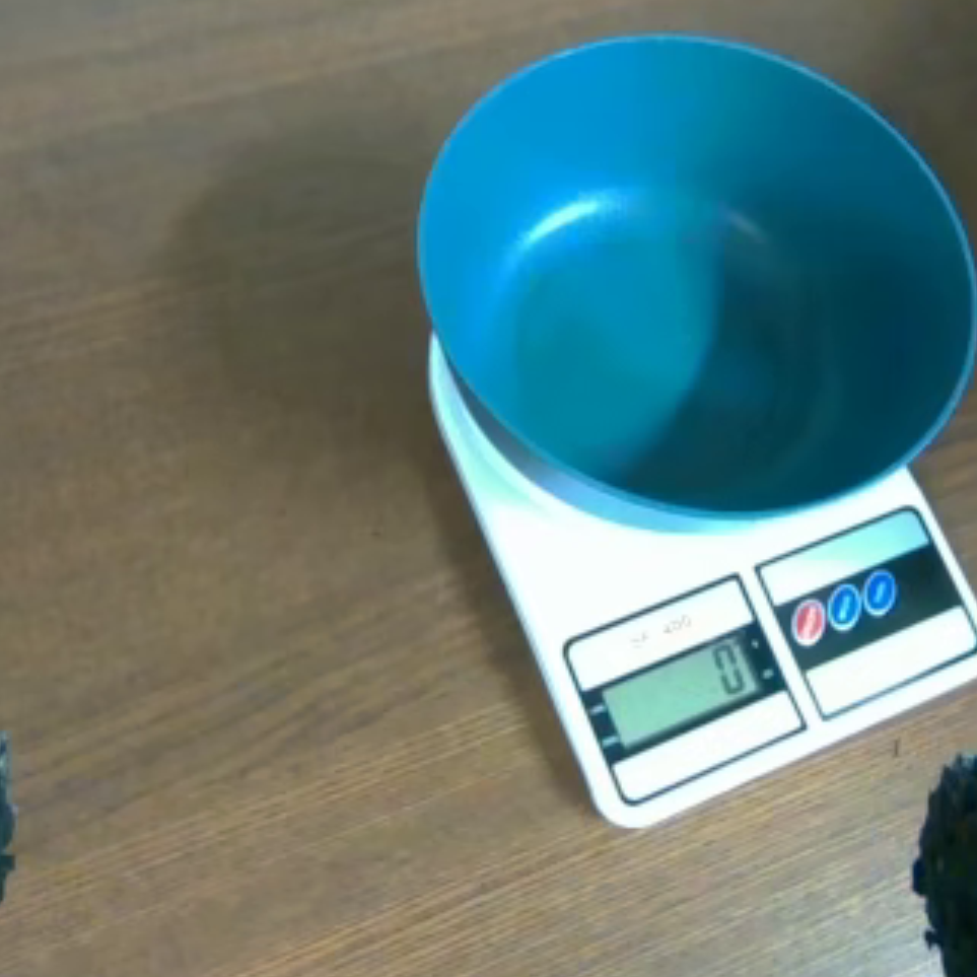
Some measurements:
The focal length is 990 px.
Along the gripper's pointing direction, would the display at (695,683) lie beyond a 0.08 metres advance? yes
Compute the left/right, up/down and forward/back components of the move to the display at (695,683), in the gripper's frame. 7.0 centimetres right, 14.0 centimetres down, 18.9 centimetres forward
